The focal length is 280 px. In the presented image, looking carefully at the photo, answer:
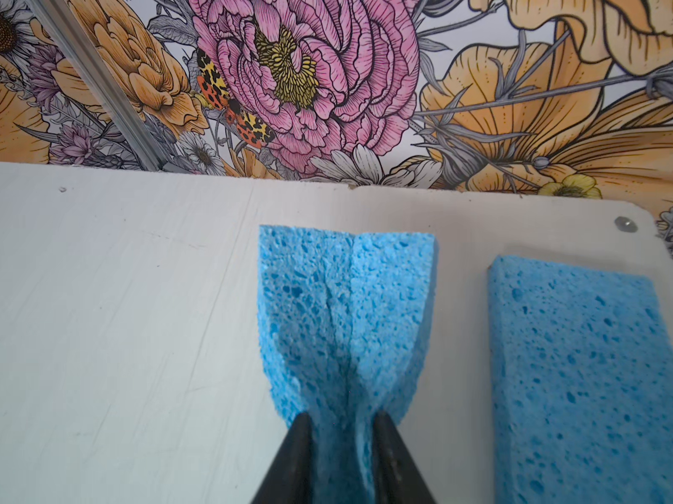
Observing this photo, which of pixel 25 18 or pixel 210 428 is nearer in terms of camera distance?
pixel 210 428

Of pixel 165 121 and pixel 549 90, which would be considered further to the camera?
pixel 165 121

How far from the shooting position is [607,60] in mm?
232

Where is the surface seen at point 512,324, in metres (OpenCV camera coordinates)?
(0.085, 0.033, 0.133)

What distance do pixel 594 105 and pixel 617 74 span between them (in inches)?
0.95

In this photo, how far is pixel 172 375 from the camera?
142 mm

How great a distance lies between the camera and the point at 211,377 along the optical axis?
141 millimetres

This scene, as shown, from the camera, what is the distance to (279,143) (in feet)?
1.66

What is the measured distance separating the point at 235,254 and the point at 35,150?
2.267ft

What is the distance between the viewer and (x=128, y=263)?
178 millimetres

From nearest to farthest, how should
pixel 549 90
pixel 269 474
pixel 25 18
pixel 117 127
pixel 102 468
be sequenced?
pixel 269 474, pixel 102 468, pixel 549 90, pixel 25 18, pixel 117 127

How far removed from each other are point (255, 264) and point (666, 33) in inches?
12.91

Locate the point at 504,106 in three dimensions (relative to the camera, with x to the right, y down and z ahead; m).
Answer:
(0.170, -0.137, 0.290)

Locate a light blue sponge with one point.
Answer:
[347, 305]

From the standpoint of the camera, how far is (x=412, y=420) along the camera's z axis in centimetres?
12.6

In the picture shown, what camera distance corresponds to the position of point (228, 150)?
606 millimetres

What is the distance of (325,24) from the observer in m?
0.33

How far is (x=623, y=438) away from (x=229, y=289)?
0.634ft
